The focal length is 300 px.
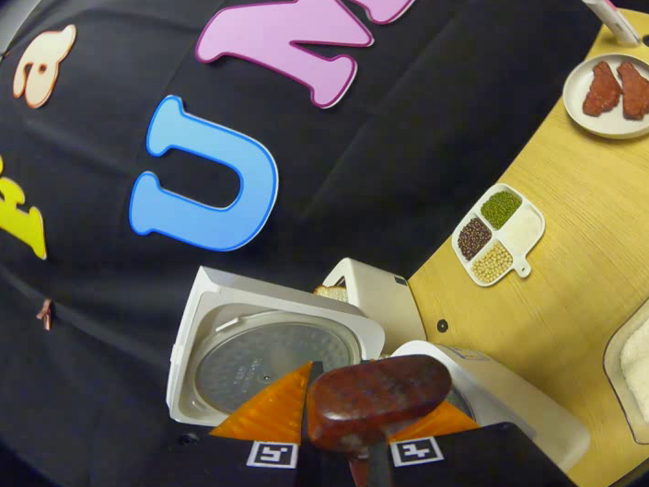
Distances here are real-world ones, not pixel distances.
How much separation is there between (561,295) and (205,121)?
653 mm

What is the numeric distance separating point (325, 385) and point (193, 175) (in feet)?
1.77

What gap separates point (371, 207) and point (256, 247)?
25.6 centimetres

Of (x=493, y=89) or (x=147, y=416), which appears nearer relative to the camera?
(x=493, y=89)

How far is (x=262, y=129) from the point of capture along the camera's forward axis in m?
0.49

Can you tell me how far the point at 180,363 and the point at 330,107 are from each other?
492 mm

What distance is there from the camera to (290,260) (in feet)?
2.07

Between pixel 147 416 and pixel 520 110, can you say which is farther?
pixel 147 416

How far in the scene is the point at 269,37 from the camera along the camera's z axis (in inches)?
15.28

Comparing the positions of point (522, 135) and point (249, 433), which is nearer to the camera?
point (249, 433)

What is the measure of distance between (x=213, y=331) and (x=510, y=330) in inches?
15.26

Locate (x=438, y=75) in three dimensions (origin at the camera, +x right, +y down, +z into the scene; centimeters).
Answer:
(20.8, -35.0, 43.5)

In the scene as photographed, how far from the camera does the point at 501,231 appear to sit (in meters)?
0.42

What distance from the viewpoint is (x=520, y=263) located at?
0.37 metres

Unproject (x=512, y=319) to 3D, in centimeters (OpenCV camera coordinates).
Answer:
(27.2, 13.1, 35.7)

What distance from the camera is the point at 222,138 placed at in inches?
19.42

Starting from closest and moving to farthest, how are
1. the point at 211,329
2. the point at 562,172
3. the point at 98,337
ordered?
1. the point at 211,329
2. the point at 562,172
3. the point at 98,337

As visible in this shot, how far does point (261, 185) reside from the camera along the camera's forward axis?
1.801ft

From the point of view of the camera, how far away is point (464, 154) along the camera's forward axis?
1.737 ft

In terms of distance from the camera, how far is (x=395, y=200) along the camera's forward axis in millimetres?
587

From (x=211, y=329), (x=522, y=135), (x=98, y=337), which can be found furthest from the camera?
(x=98, y=337)

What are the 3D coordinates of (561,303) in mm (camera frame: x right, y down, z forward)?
(308, 94, 290)

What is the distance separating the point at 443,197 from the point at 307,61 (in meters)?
0.41
